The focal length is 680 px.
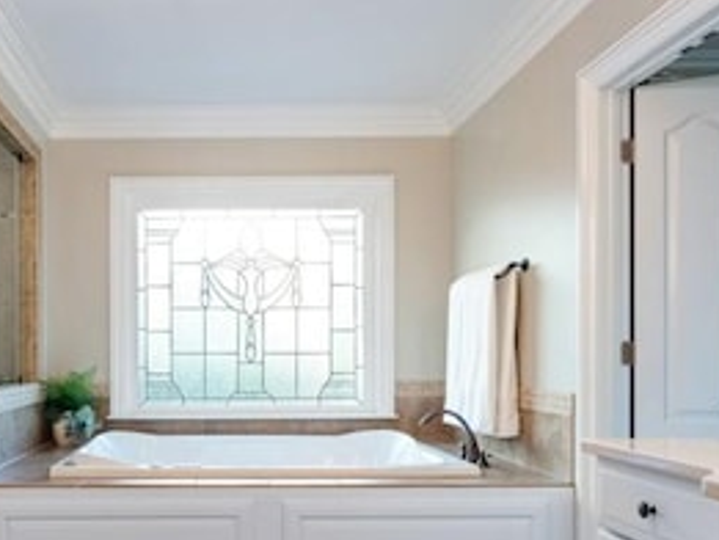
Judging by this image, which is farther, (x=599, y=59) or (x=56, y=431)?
(x=56, y=431)

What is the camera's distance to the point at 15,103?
3073mm

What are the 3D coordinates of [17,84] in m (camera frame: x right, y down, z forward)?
(-1.60, -0.86, 3.05)

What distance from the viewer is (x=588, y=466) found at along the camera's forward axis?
2.64 metres

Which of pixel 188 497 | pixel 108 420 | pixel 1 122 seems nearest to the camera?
pixel 188 497

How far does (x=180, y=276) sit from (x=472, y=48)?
6.04 feet

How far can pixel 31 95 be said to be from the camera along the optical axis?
325 centimetres

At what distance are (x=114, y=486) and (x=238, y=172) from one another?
2008mm

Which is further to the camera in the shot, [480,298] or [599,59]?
[480,298]

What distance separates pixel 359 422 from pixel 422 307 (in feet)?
2.44

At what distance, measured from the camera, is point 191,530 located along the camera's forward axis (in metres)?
2.39

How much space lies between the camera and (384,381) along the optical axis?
3.84 meters

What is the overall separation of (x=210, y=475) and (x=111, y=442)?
0.82 m

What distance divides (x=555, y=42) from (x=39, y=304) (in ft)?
8.79

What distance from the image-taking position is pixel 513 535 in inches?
103

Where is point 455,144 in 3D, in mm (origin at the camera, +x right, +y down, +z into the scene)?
(467, -647, 4037)

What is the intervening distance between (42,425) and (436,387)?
85.1 inches

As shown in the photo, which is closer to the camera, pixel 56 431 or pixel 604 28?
pixel 604 28

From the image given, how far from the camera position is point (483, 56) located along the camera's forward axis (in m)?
3.41

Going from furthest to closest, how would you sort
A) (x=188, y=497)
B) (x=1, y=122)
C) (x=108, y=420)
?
(x=108, y=420)
(x=1, y=122)
(x=188, y=497)

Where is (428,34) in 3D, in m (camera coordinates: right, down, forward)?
(0.24, -0.97, 3.19)

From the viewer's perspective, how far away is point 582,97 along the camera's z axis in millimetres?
2720

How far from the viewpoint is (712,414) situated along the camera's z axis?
2491 mm
